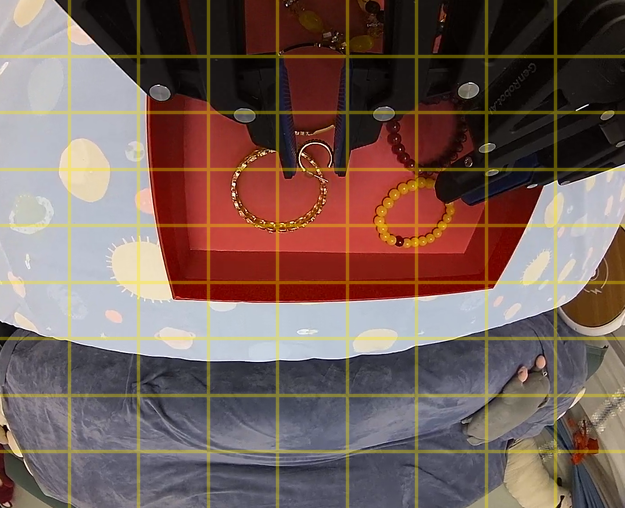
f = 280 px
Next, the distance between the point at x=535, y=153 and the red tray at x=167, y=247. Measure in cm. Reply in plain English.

Best guess: 19.5cm.

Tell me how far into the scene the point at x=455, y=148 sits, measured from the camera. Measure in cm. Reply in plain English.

16.6cm or so.

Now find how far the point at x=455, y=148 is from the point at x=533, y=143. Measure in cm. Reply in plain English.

Around 10.6cm.

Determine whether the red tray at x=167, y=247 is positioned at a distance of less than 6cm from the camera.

no

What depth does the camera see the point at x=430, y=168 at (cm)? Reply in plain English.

About 17.3cm from the camera.

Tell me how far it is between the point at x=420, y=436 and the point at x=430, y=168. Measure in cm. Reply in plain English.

117.4cm or so.

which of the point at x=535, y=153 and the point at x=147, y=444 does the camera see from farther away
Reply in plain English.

It would be the point at x=147, y=444.

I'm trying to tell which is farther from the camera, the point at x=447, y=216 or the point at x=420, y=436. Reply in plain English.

The farther one is the point at x=420, y=436.

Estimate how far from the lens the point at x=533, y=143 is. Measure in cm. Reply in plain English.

Estimated at 6.9cm.

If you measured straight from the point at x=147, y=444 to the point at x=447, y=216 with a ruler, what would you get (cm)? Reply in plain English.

About 91.9cm, straight-line.

